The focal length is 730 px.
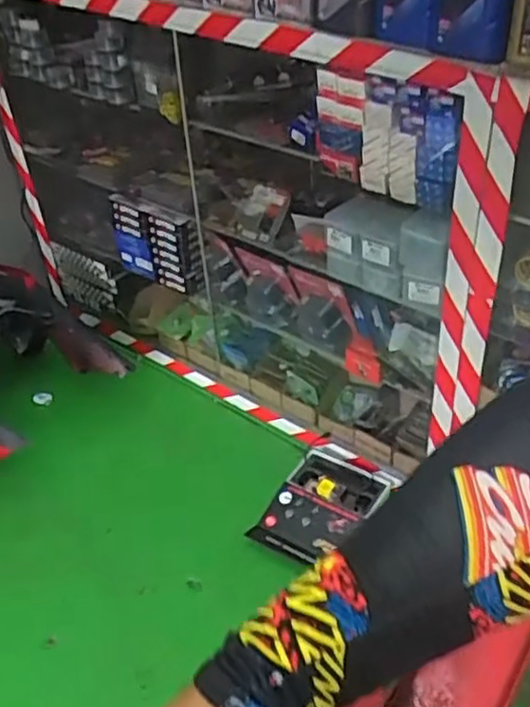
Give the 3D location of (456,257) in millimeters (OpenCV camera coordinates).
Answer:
(340, -170, 1263)

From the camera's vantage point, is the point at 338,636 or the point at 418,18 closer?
the point at 338,636

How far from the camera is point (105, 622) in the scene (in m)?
1.608

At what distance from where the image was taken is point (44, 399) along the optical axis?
206.3 cm

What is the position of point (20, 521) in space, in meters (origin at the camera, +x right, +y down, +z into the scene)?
(-0.613, 0.425, 1.884)

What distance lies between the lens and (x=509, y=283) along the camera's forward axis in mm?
1323

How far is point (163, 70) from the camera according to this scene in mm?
1606

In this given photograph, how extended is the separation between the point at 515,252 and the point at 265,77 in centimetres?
68.0

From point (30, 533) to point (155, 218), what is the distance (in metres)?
0.850

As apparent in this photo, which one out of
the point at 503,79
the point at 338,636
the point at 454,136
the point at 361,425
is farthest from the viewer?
the point at 361,425

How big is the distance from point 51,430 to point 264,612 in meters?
1.754

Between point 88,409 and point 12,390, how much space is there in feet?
0.680

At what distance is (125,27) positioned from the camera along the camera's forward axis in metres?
1.547

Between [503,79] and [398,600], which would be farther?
[503,79]

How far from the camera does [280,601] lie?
37.1 centimetres

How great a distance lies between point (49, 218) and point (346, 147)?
4.280ft

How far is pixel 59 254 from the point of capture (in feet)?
7.638

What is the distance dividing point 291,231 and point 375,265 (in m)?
0.264

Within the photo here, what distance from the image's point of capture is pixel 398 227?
4.421ft

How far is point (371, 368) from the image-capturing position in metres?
1.600

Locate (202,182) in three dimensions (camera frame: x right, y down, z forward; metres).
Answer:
(-0.163, -0.451, 1.933)

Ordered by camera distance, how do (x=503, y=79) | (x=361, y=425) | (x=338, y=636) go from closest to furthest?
1. (x=338, y=636)
2. (x=503, y=79)
3. (x=361, y=425)
